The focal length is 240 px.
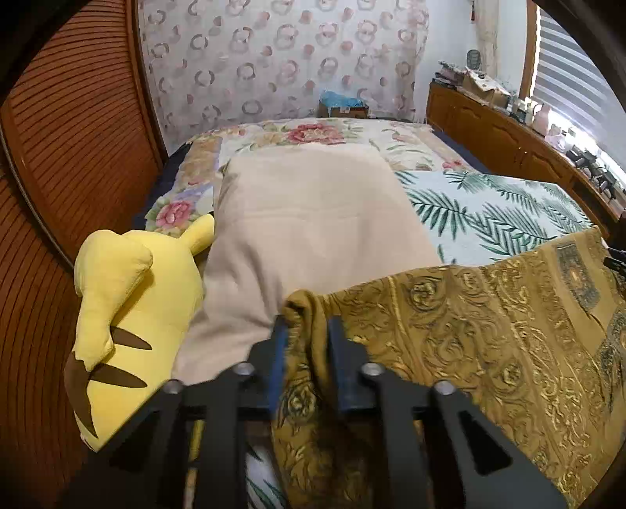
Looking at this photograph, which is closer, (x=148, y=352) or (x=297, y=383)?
(x=297, y=383)

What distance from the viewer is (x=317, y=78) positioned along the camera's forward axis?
145.9cm

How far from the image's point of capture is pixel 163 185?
2.269ft

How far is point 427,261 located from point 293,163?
13.2 centimetres

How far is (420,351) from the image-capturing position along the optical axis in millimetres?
111

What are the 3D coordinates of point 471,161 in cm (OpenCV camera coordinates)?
(77.7, -47.4, 90.8)

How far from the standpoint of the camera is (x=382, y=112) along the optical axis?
5.609ft

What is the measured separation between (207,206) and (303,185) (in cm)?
46.4

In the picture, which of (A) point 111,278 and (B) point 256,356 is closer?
(B) point 256,356

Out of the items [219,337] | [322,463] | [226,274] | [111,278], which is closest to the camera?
[322,463]

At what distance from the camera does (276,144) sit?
0.937 metres

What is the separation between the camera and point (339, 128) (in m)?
1.070

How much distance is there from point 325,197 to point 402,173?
15.7cm

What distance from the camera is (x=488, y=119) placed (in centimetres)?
109.4

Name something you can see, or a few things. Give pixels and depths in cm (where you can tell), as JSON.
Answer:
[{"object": "beige pillow", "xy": [313, 223], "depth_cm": 15.2}, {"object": "ribbed wooden panel", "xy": [71, 157]}]

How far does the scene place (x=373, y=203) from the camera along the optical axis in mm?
165

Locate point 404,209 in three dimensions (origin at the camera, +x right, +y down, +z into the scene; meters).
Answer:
(0.069, -0.037, 0.165)

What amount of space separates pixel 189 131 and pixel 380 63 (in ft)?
5.311
